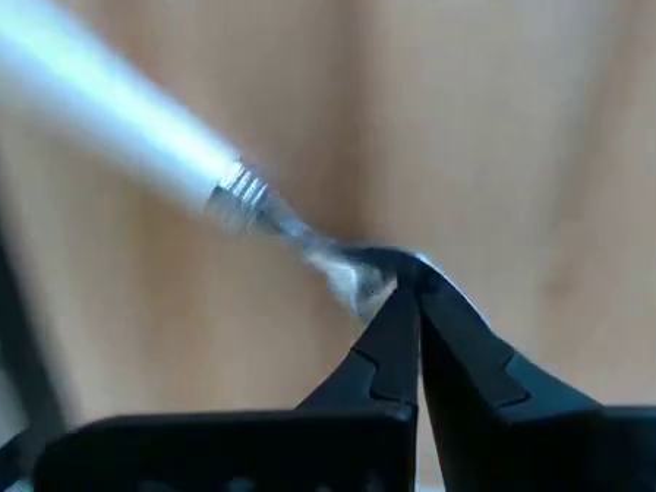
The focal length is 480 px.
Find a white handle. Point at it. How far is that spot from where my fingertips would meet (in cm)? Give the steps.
Where the fingertips would meet: pixel (427, 309), depth ≈ 10.9 cm
White handle: pixel (56, 73), depth ≈ 9.6 cm
Ahead = object depth - fingertip depth = 9.6 - 10.9 = -1.3 cm
Right of the fingertips ≈ -7.7 cm
Down from the fingertips ≈ -5.0 cm
Total distance = √(ahead² + right² + down²) = √((-1.3)² + (-7.7)² + (-5.0)²) = 9.3 cm
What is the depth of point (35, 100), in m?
0.099
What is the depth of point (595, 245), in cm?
10.0
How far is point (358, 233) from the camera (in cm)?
10.5
